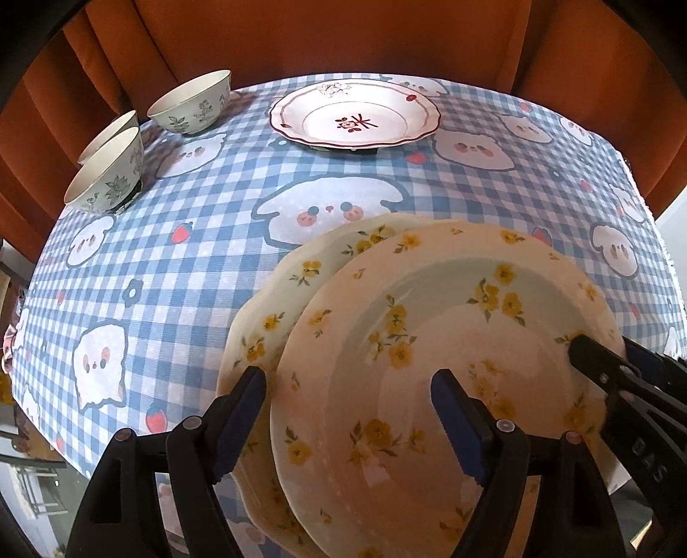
[request] depth check: the point at (219, 435) beyond the point at (401, 108)? True or false?
[reply] False
[request] I want to know how far the point at (379, 353) is from the camera. Tell me briefly.
[reply] Around 11.9 centimeters.
[request] Taking the point at (482, 396) as the closer one, how much farther is the point at (147, 209)? Tell me briefly.
[reply] 10.1 centimeters, approximately.
[request] Say the depth of the point at (357, 306). Tell me briefly.
[reply] Somewhere near 11.1 centimeters.
